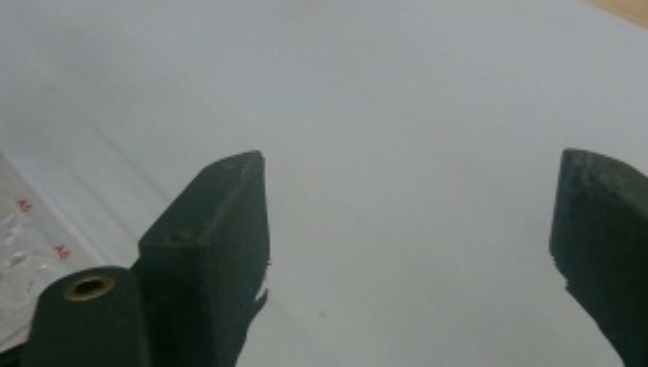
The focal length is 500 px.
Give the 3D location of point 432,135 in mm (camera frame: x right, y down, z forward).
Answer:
(59, -26, 270)

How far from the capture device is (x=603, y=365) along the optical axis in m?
0.19

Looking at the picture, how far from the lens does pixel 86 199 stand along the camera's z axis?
0.26 meters

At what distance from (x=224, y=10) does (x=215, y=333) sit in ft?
1.03

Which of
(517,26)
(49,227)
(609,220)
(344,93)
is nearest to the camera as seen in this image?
(609,220)

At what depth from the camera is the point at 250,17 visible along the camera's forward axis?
13.49 inches

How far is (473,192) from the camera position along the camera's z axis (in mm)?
245

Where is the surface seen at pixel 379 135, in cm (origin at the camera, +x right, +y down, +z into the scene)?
(3.1, -2.6, 27.2)

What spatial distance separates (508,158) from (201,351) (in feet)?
0.73

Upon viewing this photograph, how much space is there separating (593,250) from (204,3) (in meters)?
0.33

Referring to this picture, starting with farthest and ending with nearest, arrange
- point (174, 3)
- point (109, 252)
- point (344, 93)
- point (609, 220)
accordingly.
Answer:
point (174, 3) → point (344, 93) → point (109, 252) → point (609, 220)

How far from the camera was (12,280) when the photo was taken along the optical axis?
0.497ft

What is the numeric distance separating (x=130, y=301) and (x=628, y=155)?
0.870 ft

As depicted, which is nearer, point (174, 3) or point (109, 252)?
point (109, 252)

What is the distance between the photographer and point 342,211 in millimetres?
244

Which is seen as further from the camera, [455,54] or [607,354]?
[455,54]

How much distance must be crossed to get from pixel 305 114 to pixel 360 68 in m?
0.05

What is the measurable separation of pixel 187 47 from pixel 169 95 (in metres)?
0.04

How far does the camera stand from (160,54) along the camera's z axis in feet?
1.06

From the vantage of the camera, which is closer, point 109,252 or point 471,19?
point 109,252

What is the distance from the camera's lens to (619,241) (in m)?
0.08

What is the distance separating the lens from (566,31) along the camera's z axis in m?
0.32

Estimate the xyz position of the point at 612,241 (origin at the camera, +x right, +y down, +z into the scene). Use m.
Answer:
(0.048, 0.010, 0.078)
